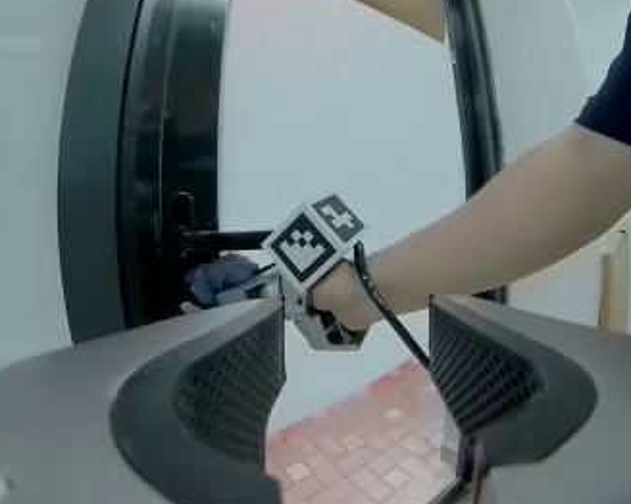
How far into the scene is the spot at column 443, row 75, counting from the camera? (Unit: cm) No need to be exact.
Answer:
60 centimeters.
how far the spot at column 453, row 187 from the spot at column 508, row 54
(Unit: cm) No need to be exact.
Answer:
43 centimeters.
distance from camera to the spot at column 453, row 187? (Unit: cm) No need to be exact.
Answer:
68 centimeters.
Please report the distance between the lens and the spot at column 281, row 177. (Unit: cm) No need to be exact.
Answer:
45 centimeters.
